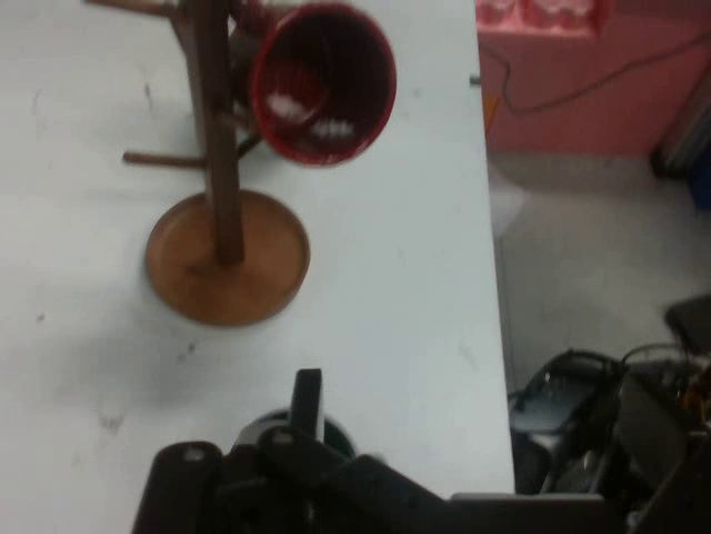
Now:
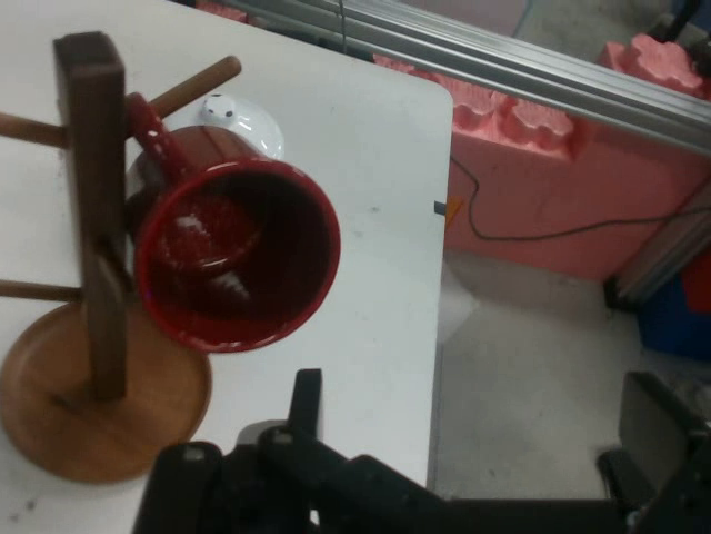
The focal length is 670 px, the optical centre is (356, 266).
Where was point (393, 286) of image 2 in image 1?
[445, 152]
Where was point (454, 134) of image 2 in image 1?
[481, 28]
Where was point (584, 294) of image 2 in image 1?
[632, 169]
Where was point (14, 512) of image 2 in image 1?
[181, 355]
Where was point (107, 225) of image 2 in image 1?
[218, 89]
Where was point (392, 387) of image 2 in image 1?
[458, 231]
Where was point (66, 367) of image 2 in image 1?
[192, 247]
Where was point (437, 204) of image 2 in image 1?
[472, 76]
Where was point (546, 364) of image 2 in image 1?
[603, 239]
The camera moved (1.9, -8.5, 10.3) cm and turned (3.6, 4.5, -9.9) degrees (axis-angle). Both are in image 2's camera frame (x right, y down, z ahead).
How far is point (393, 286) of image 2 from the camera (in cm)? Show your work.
In image 1: (445, 152)
Lens distortion: small
Corrected for the turn = (445, 152) rotated by (-3.6, -4.5, 9.9) degrees = (406, 208)
Parallax in y = 208 - 286 = -78 px
Pixels from centre = 208 - 266 = -58 px
Depth = (focal length * move down - pixels from centre * move ahead) / parallax = (670 * (-8.5) - (-58) * 10.3) / (-78) = (-5695 - (-597.4)) / (-78) = -5097.6 / (-78) = 65.4 cm
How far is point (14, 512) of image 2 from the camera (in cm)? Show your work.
In image 1: (181, 355)
Lens distortion: small
Corrected for the turn = (181, 355) rotated by (-3.6, -4.5, 9.9) degrees = (105, 364)
Parallax in y = 364 - 512 = -148 px
Pixels from centre = 364 - 266 = 98 px
Depth = (focal length * move down - pixels from centre * move ahead) / parallax = (670 * (-8.5) - 98 * 10.3) / (-148) = (-5695 - 1009.4) / (-148) = -6704.4 / (-148) = 45.3 cm
